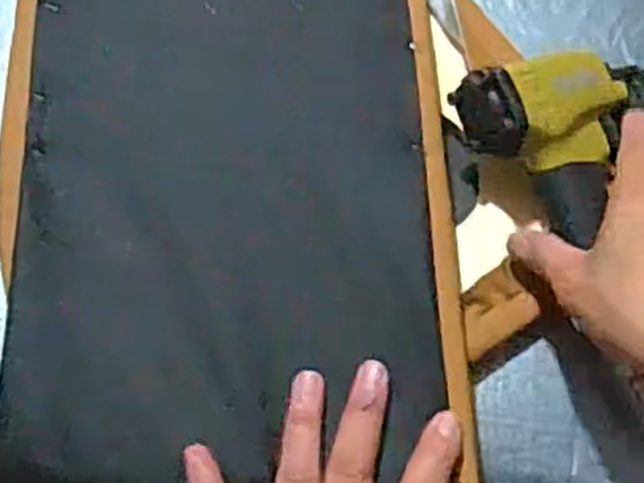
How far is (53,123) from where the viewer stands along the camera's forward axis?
1.617ft

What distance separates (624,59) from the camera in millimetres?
562

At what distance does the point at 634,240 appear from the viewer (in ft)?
1.31

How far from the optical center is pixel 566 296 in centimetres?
41.3

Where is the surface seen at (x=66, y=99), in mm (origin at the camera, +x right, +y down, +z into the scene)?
(-152, -85, 498)

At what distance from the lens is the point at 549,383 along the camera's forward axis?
48.9 cm

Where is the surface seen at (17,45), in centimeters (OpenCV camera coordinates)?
(-18.6, -12.0, 50.9)

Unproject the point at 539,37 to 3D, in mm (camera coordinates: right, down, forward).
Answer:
(149, -140, 570)

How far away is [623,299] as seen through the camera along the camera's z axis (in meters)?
0.38

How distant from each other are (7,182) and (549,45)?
1.177 ft

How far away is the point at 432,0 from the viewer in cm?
54.1

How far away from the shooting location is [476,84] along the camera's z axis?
0.47 m

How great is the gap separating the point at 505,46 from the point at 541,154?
97mm

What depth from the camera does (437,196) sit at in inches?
19.00
